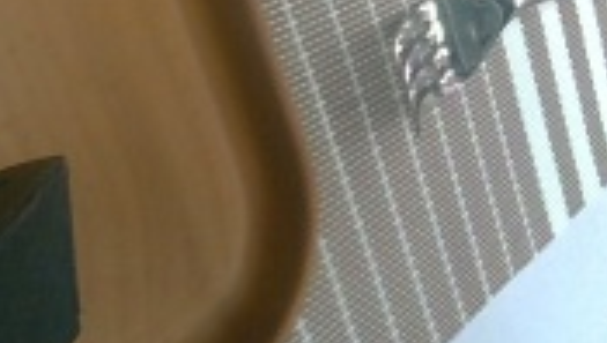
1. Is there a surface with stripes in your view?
Yes, there is a woven-looking surface with pale stripes.
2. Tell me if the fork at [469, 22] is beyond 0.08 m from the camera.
Yes.
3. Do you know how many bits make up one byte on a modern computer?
Eight bits
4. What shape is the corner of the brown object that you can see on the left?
Its corner is rounded.
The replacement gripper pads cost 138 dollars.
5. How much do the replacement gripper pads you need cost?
138 dollars
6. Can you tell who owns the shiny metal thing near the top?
No, I can't tell from the photo who owns it.
